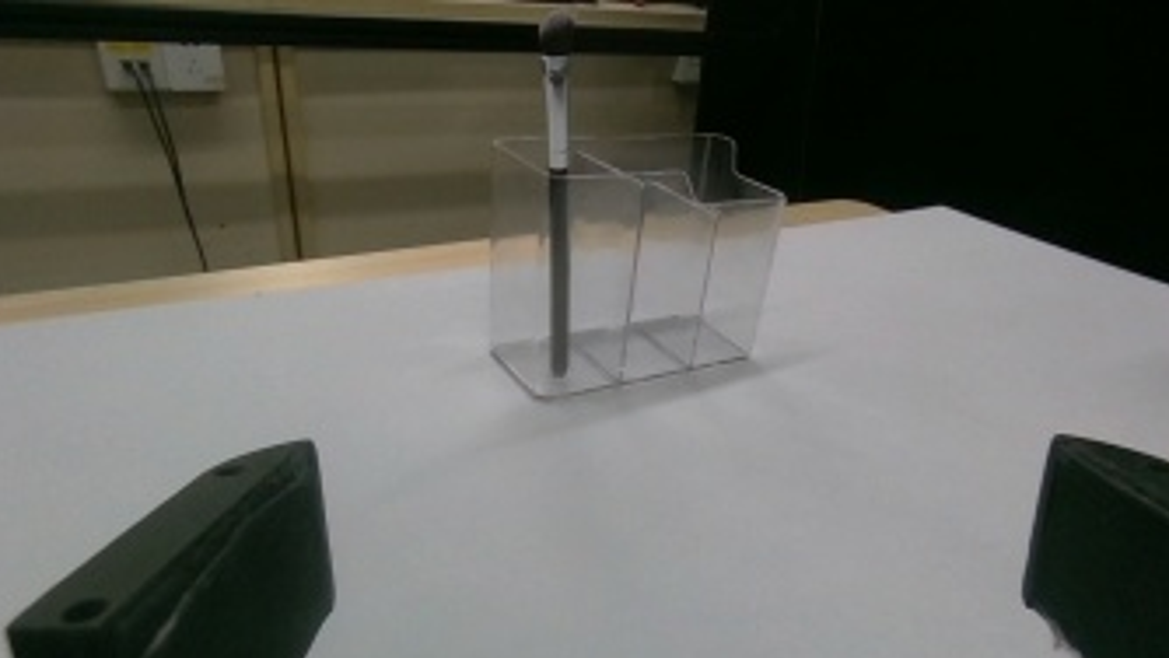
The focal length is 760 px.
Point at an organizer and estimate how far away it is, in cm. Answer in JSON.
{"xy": [670, 218], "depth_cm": 32.1}
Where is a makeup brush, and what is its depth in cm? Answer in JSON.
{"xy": [554, 54], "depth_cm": 25.8}
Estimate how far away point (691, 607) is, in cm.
24.0
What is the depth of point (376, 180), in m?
1.479
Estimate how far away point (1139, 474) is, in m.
0.074
